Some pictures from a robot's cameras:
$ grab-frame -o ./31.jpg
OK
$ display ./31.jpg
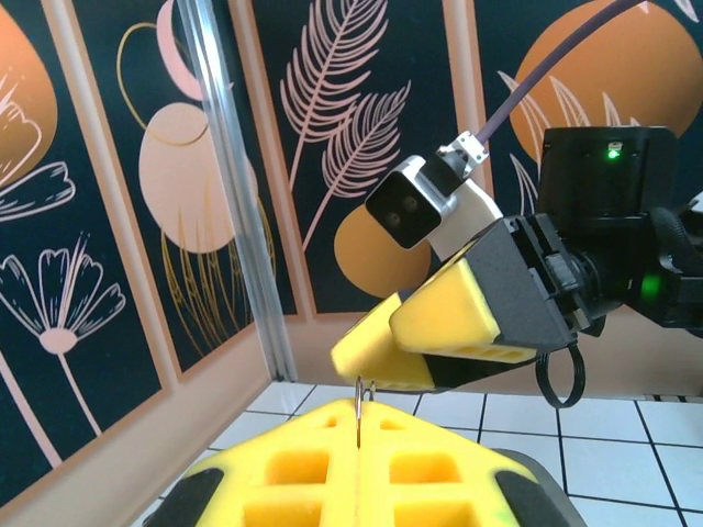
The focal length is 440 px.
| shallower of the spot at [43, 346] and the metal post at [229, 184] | The spot at [43, 346] |
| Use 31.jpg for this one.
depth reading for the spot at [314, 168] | 77 centimeters |
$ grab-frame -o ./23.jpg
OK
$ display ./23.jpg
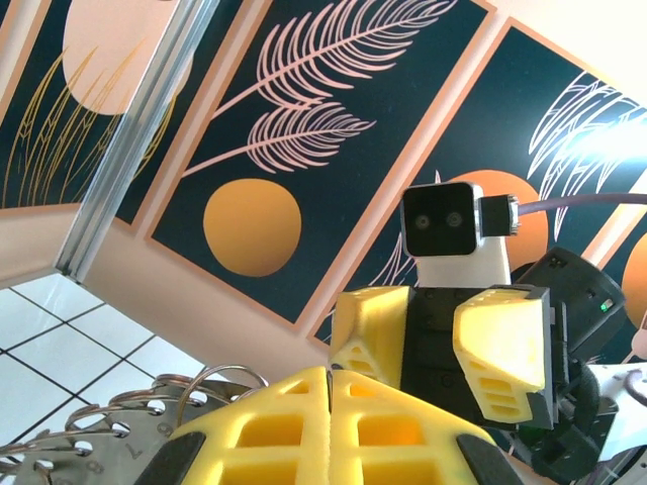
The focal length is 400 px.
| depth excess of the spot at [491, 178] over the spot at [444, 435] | 60 centimeters |
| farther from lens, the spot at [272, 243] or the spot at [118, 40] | The spot at [272, 243] |
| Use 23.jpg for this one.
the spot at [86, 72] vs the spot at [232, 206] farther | The spot at [232, 206] |
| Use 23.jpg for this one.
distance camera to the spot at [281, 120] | 68 centimeters |
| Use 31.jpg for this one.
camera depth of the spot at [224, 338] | 78 centimeters |
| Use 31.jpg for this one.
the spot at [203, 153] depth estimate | 76 centimeters |
